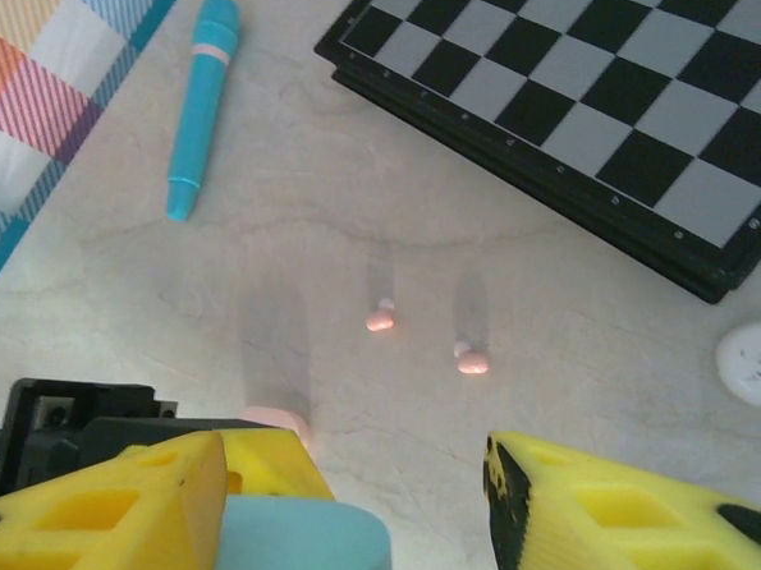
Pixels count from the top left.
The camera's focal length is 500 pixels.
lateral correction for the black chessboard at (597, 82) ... Right.
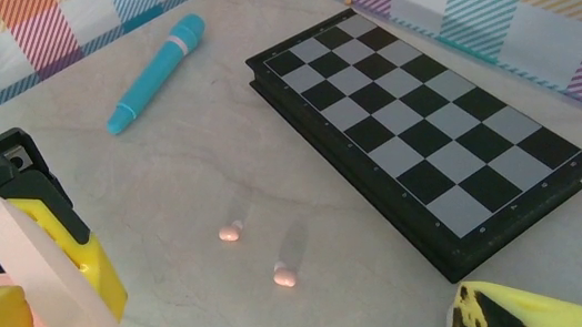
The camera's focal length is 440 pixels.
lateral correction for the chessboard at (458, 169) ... Right.
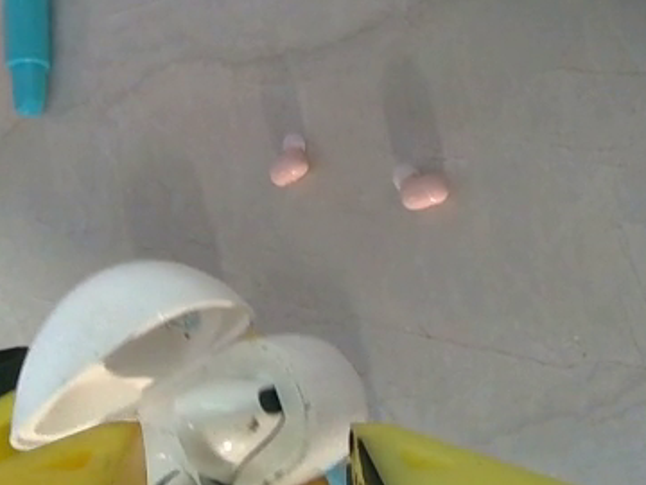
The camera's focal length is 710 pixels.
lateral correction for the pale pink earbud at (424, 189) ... Right.
